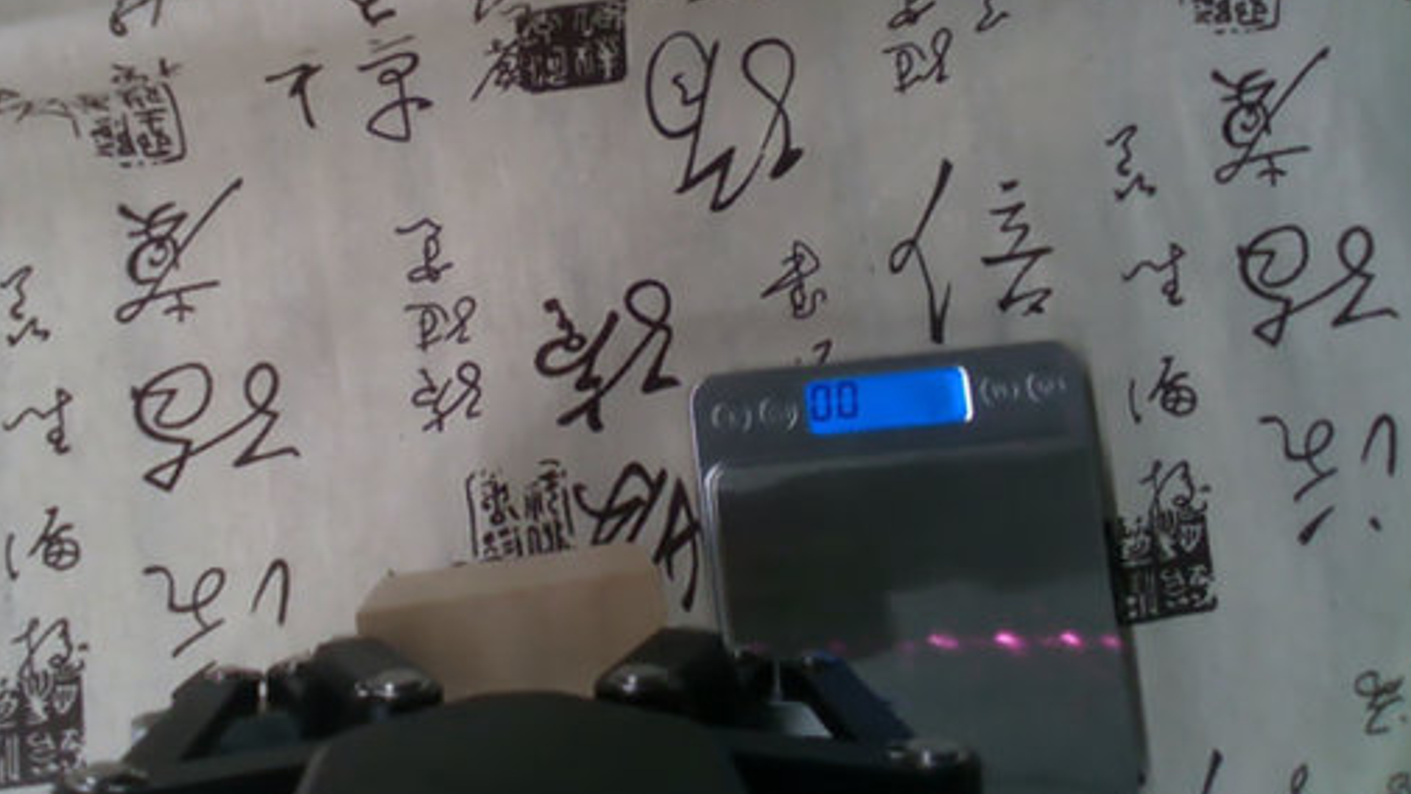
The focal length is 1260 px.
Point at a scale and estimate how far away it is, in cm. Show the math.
Location: (903, 473)
Endpoints: (719, 613), (1109, 574)
Apparent size = sqrt((1109 - 719)^2 + (613 - 574)^2) = 392 px
Actual size: about 9.9 cm
Distance from the camera = focal length * actual size / apparent size = 1260 * 9.9 / 392 = 31.8 cm
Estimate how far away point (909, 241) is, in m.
0.336
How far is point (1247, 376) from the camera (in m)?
0.337
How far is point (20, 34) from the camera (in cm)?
29.7
